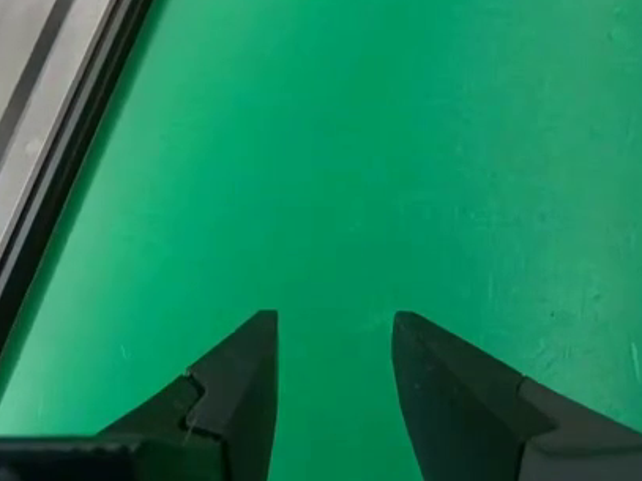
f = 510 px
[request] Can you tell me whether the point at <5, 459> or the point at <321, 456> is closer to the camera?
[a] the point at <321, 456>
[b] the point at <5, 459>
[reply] b
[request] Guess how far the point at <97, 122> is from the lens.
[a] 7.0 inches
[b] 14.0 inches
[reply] b
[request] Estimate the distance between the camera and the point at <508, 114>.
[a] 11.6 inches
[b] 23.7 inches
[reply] a
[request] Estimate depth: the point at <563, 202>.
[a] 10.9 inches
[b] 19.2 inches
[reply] a
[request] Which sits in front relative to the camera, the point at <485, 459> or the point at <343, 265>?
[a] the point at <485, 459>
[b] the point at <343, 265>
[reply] a
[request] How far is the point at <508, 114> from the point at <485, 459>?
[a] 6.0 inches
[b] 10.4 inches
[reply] b
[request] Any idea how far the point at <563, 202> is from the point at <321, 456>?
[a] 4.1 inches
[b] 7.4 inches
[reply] b
